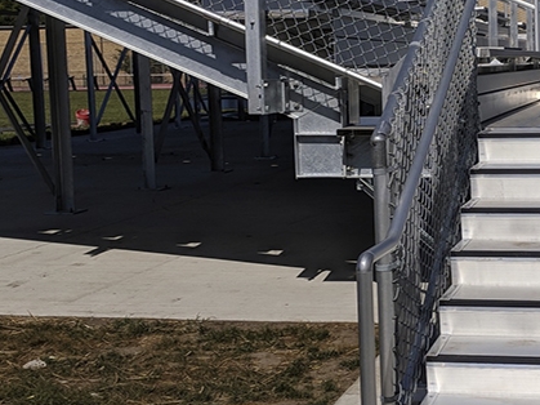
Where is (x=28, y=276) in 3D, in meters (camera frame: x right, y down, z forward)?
(-1.89, 0.58, 8.75)

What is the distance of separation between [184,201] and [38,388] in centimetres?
707

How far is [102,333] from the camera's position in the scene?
679cm

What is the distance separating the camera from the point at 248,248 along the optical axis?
9.59 m

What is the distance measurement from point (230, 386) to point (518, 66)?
6.06 meters

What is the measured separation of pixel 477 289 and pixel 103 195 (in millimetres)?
9043

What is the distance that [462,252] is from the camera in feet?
16.6

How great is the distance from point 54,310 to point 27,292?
2.40ft

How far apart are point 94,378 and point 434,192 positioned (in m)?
2.14

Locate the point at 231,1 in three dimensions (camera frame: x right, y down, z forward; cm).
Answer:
(-25, -131, 690)

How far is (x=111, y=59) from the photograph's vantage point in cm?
6459

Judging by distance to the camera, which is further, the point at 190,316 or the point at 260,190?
the point at 260,190

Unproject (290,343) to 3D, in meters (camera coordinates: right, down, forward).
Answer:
(0.13, 0.83, 6.29)

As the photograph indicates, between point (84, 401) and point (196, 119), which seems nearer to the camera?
point (84, 401)

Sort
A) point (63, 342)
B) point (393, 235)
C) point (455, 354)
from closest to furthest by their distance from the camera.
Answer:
point (393, 235) → point (455, 354) → point (63, 342)

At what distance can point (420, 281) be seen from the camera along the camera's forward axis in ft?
15.4

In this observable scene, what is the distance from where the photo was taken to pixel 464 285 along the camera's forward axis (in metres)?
5.05

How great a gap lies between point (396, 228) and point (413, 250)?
0.66 m

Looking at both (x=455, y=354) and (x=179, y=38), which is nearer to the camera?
(x=455, y=354)

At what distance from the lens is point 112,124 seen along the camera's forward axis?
2813 centimetres

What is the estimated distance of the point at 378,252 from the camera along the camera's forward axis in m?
3.58

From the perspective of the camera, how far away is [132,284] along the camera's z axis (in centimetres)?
824

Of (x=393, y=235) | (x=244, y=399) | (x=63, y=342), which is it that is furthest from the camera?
(x=63, y=342)
